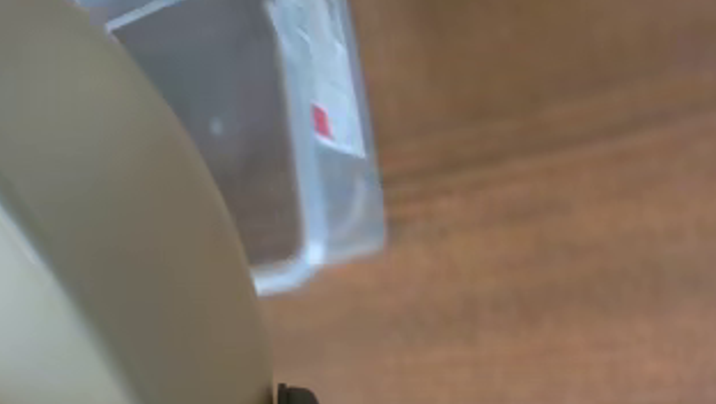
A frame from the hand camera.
Query: Does the gap between the lens and the surface at [131, 5] exceed 20 centimeters? Return a boolean.
Result: True
Query: what's the real distance the surface at [499, 60] to the surface at [450, 159]
Answer in centimetres. A rough figure will do. Just the number.
Result: 5
Query: how far between the surface at [8, 373] and the surface at [251, 154]
Answer in centimetres. A rough figure will do. Just the number.
Result: 26
Query: What's the camera depth reading for the surface at [506, 223] in centimetres? A rough figure will do. Just the number.
Result: 34
Query: Identify the one closer to the camera: the surface at [8, 373] or the surface at [251, 154].
Result: surface at [8, 373]
Query: Let me know the depth of the surface at [450, 159]. Answer in centimetres. A rough figure will do. Just the number.
Result: 35
Query: How far is the surface at [499, 60] from me, looking through this camera in centimetres? A rough figure will do. Just the number.
Result: 34
